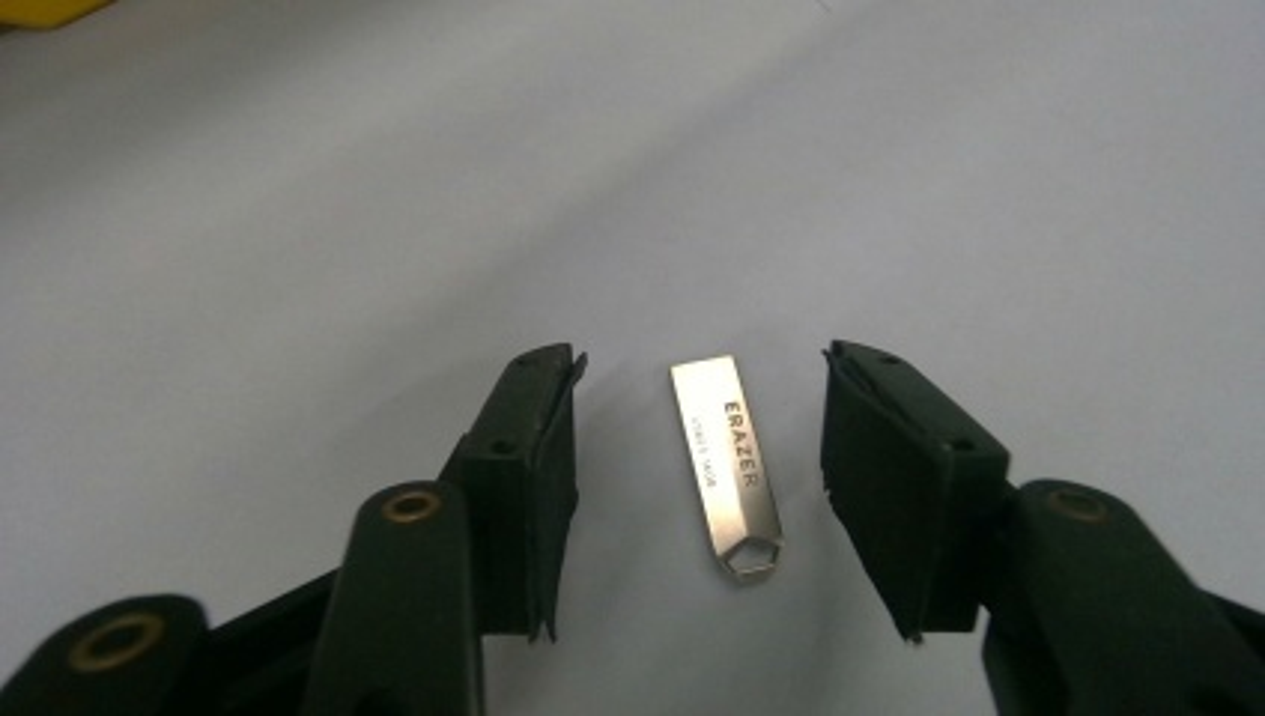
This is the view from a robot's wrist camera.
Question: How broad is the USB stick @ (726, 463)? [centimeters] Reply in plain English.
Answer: Width-wise, the USB stick @ (726, 463) comes in at 1.2 centimetres.

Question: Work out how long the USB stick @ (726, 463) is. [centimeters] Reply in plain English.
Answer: The span of the USB stick @ (726, 463) along its longest direction is 3.9 centimetres.

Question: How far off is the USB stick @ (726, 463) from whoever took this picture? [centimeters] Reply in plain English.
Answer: From the viewpoint of this photo, the USB stick @ (726, 463) is 11.4 centimetres away.

